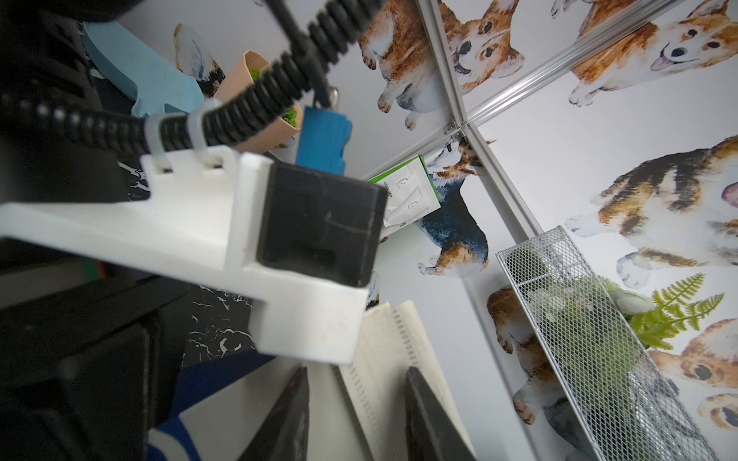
What is the depth value of pixel x=661, y=236?
a. 69 centimetres
b. 104 centimetres
c. 45 centimetres
d. 30 centimetres
c
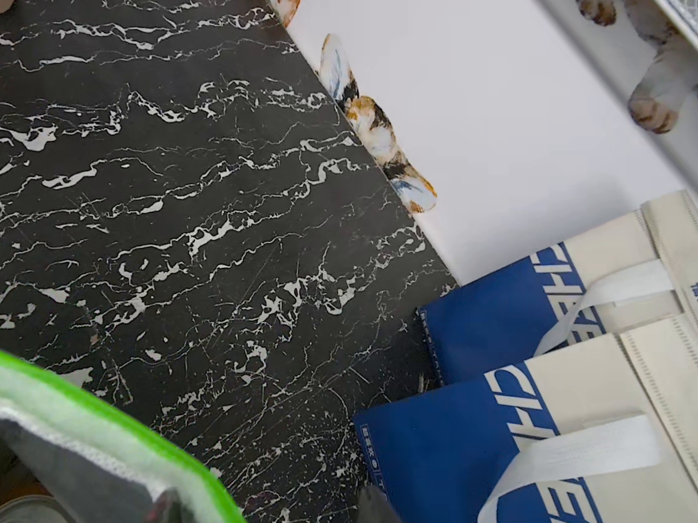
What is the depth value of pixel x=174, y=329?
a. 53 centimetres
b. 37 centimetres
b
